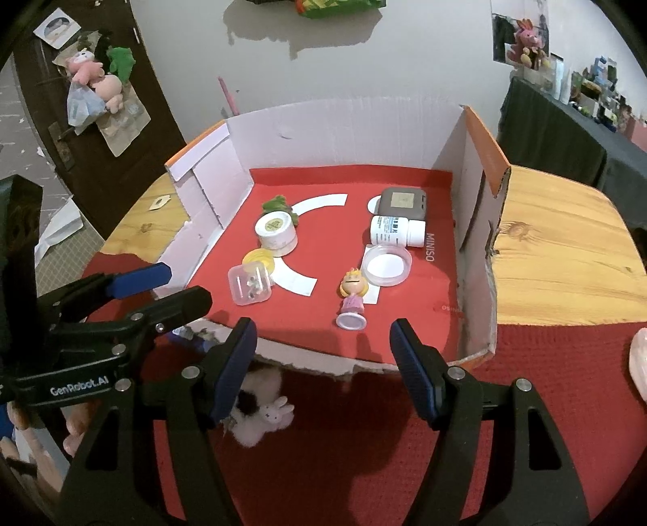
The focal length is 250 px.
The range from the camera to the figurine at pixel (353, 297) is 18.1 cm.
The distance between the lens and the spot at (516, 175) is 26.9 cm.
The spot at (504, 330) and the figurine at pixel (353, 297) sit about 12.7 cm from each other.
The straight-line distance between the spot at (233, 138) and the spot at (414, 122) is 21.6 cm.
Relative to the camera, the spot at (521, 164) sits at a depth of 72.7 cm.
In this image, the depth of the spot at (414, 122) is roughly 20.9 cm.
